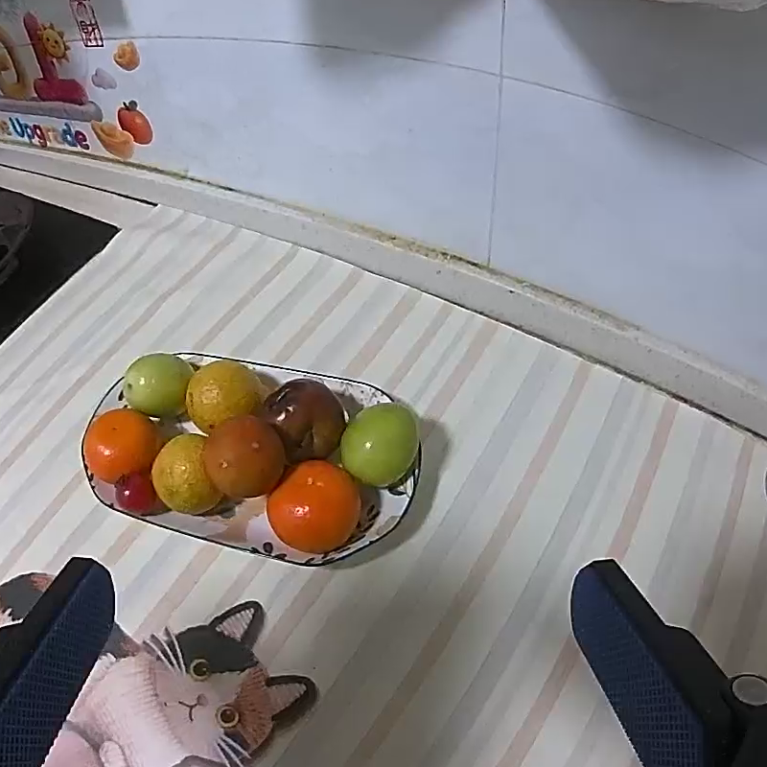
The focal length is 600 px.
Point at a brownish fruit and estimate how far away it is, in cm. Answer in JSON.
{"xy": [304, 411], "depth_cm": 41.8}
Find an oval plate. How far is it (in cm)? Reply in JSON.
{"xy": [240, 524], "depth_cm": 43.1}
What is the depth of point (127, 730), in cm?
35.3
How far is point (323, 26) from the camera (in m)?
0.406
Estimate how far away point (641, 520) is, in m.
0.410
